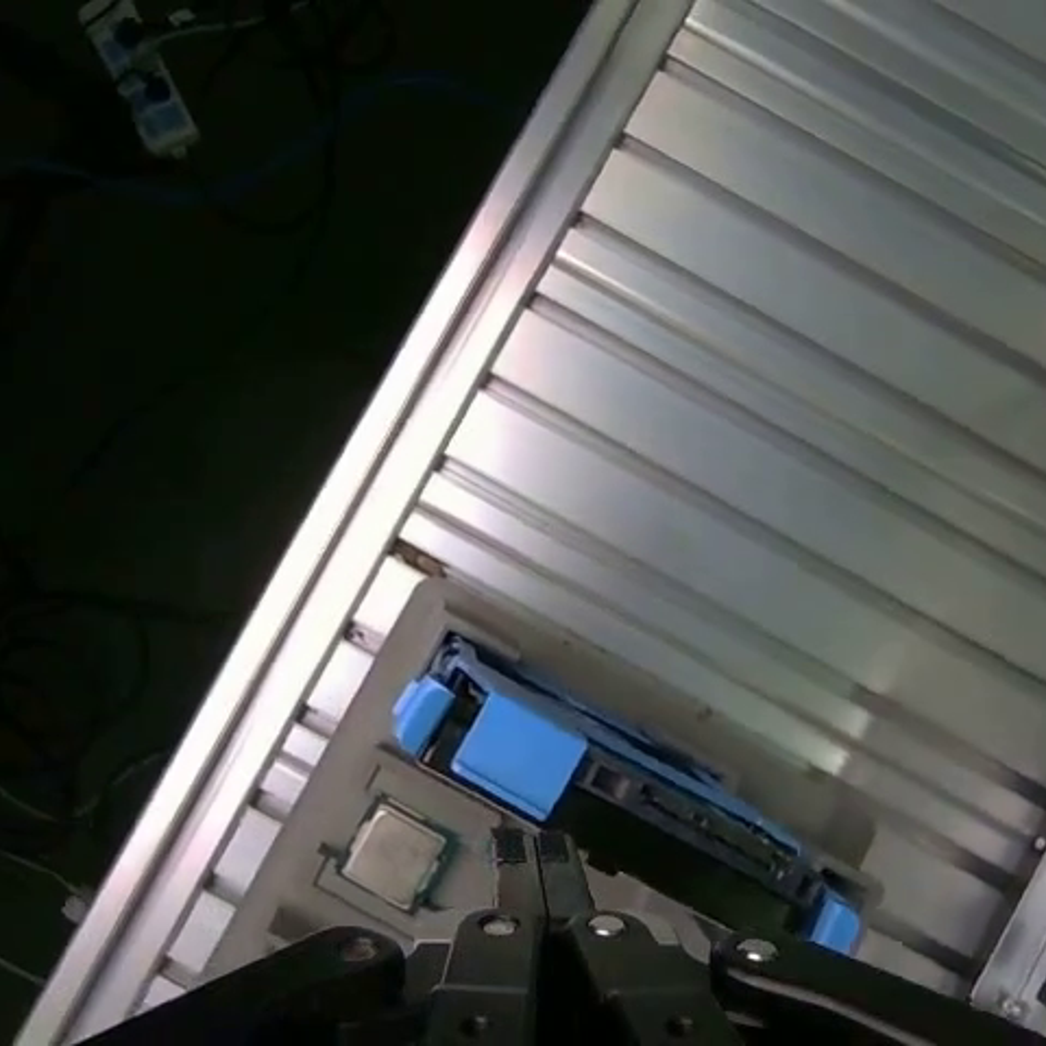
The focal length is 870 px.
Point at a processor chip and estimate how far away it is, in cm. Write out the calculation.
Location: (393, 859)
Edge pixels: (355, 833), (434, 879)
Apparent size = sqrt((434 - 355)^2 + (879 - 833)^2) = 91 px
Physical size: about 3.6 cm
Distance = focal length * physical size / apparent size = 870 * 3.6 / 91 = 34.4 cm
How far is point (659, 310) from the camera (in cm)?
36.8
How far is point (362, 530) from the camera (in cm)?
36.2
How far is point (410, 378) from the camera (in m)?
0.363
